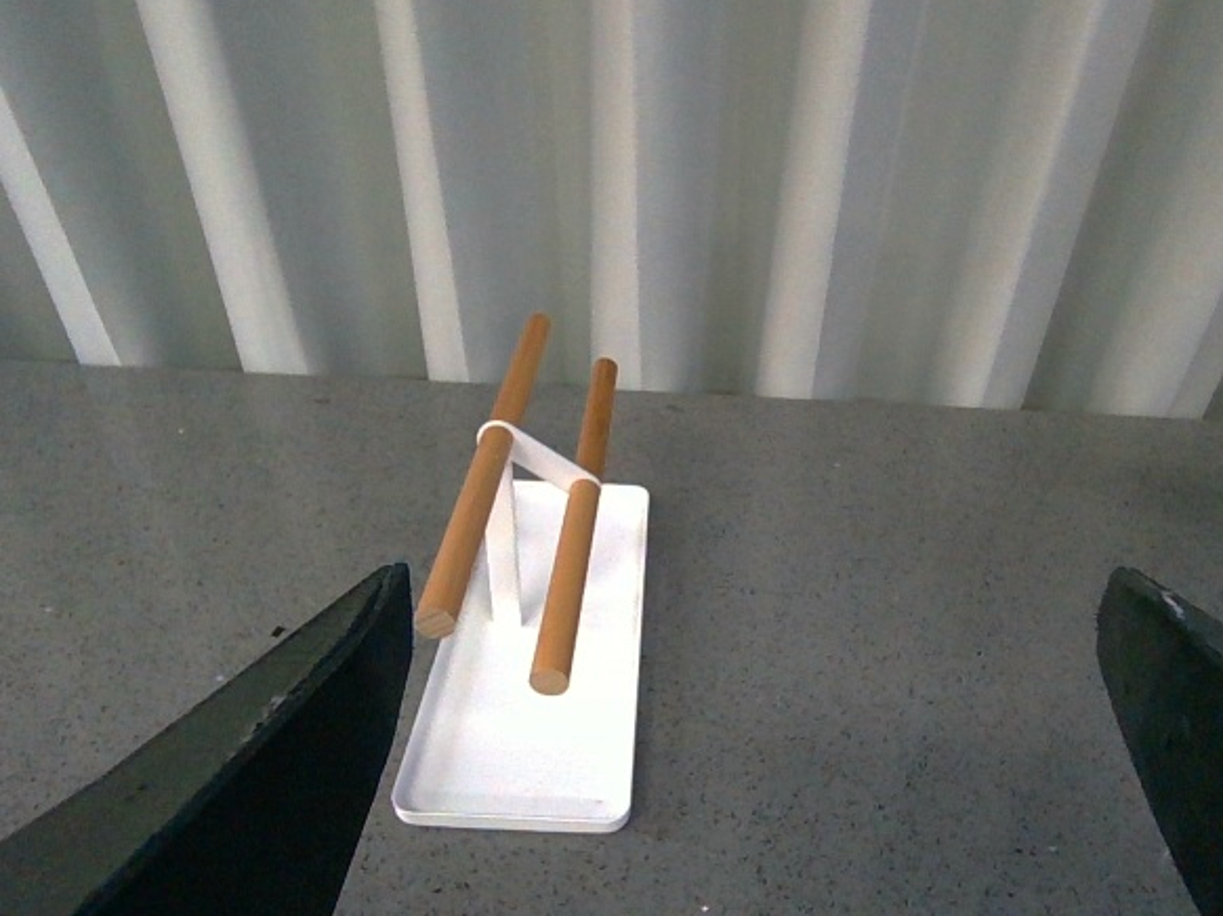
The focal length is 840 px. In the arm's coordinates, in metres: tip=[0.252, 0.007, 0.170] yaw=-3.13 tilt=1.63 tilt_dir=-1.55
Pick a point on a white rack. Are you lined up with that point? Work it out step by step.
White rack: pixel (526, 748)
Spot straight below the gripper: below the image
Offset right in the image ≈ -0.073 m
Offset up in the image ≈ 0.208 m
Image right, in the arm's axes = (cos(yaw), sin(yaw)) = (cos(-3.13), sin(-3.13)) = (-1.000, -0.012)
Image up, in the arm's axes = (-sin(yaw), cos(yaw)) = (0.012, -1.000)
Move = offset right × image right + offset up × image up = -0.073 × (-1.000, -0.012) + 0.208 × (0.012, -1.000) = (0.075, -0.207) m
New position = tip + move = (0.252, 0.007) + (0.075, -0.207) = (0.327, -0.200) m
Length of the move = √(0.075² + (-0.207)²) = 0.220 m
Lined up (within 0.02 m)? 0.220 ≥ 0.02, so no
